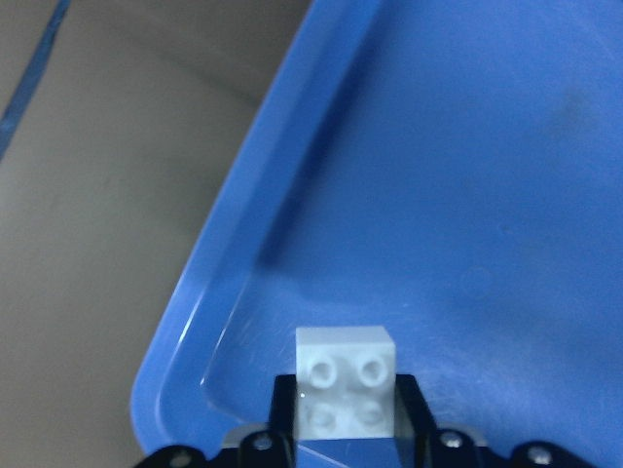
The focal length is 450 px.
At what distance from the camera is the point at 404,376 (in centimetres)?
15.4

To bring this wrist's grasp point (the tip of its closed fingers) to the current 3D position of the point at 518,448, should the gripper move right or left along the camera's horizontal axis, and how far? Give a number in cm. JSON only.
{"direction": "right", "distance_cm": 3.7}

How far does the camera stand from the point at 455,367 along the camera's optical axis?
0.208 metres

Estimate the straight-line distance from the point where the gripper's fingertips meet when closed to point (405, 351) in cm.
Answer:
5.6

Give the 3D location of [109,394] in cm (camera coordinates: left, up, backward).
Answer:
(9.5, -7.4, -20.7)

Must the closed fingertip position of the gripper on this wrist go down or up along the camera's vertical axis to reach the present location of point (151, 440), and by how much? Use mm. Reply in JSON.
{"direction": "down", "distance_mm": 34}

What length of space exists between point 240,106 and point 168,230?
6.4cm

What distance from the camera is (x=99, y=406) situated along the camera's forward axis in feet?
0.680

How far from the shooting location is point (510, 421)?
210 mm

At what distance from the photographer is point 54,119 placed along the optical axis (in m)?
0.201

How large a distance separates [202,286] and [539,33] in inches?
7.31

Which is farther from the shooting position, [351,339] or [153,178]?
[153,178]

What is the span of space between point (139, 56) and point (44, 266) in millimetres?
104

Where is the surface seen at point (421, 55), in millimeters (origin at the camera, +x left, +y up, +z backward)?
(-47, 79, -199)

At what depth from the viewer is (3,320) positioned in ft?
0.679

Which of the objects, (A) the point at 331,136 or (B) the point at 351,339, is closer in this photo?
(B) the point at 351,339

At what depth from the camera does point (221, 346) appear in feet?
0.679

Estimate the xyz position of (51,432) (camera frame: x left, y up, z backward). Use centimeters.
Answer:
(12.4, -9.3, -20.9)

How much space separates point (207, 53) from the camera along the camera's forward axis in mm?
198

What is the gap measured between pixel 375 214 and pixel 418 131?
0.041 meters

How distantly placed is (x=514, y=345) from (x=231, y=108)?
0.168m

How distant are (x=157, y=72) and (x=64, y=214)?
76 millimetres

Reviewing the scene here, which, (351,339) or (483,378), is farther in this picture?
(483,378)

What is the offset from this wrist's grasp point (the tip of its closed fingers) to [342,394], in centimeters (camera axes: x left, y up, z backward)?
(0.3, 0.6, 1.4)

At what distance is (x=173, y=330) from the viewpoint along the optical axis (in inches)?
7.83
